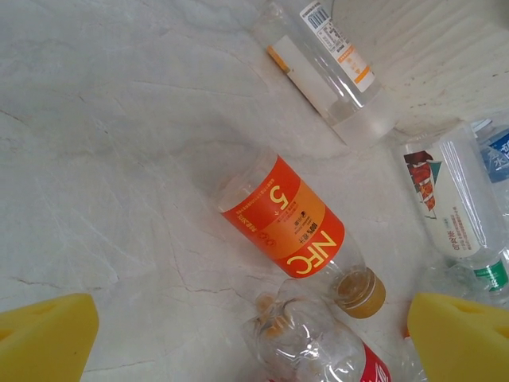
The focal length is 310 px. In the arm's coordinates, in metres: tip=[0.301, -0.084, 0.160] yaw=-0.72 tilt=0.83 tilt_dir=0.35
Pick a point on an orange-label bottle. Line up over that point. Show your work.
Orange-label bottle: pixel (283, 216)
Spot straight below the gripper: (155, 289)
Error right in the picture: about 0.065 m
Error up in the picture: about 0.045 m
Picture right, in the arm's axes = (cos(yaw), sin(yaw)) = (cos(-0.72), sin(-0.72)) = (0.752, -0.659)
Picture up, in the arm's axes = (-sin(yaw), cos(yaw)) = (0.659, 0.752)
Move = error right * picture right + error up * picture up = 0.065 * (0.752, -0.659) + 0.045 * (0.659, 0.752) = (0.079, -0.009) m
Target = tip + move = (0.301, -0.084) + (0.079, -0.009) = (0.380, -0.093) m
Distance to move = sqrt(0.079^2 + (-0.009)^2) = 0.080 m
Lined up to begin with (within 0.02 m)? 0.080 >= 0.02, so no
